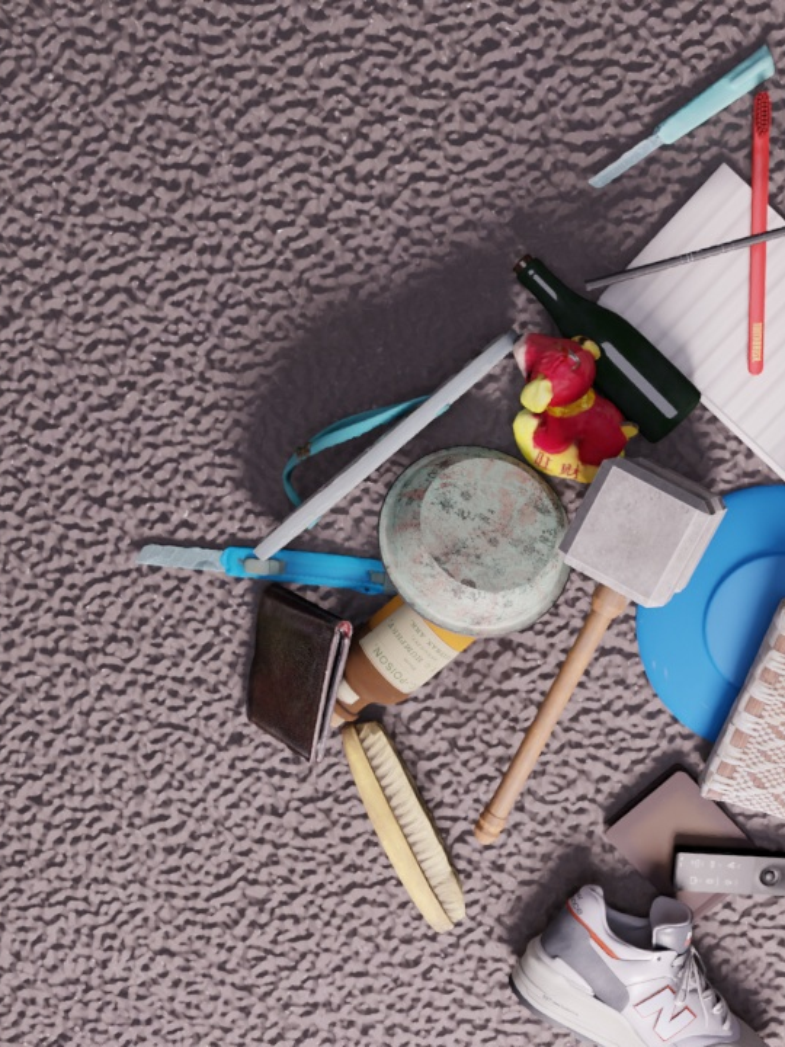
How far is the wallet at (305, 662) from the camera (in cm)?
106.5
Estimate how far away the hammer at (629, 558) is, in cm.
100.5
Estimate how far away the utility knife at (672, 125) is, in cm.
101.5
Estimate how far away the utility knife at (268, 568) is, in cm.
108.8
